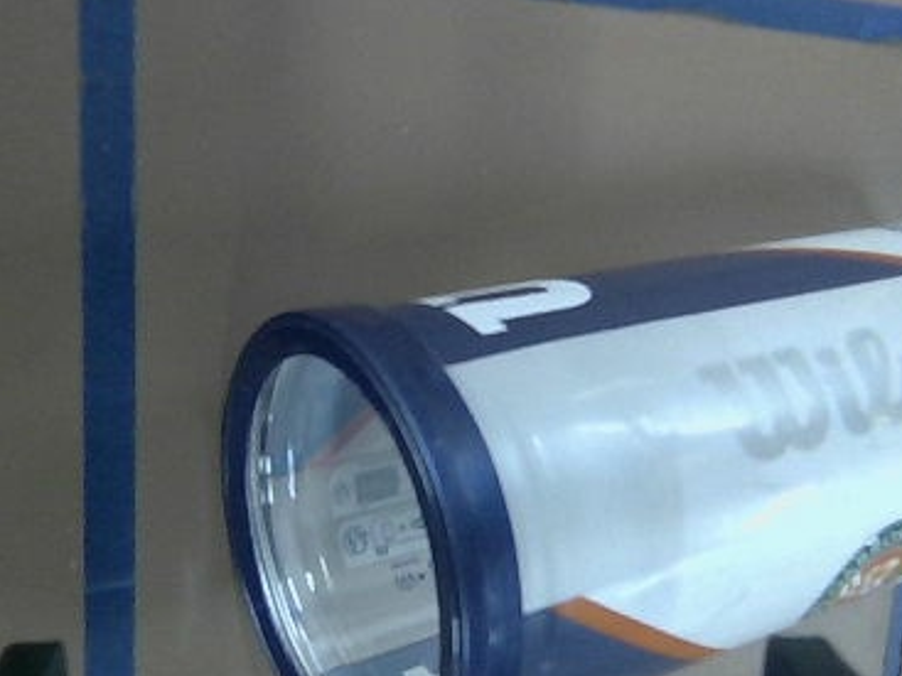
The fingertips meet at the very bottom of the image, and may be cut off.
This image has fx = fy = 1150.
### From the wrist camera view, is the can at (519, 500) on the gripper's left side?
no

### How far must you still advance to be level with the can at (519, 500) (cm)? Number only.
0.6

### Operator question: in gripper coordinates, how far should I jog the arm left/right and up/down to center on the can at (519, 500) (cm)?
right by 1.5 / up by 2.2

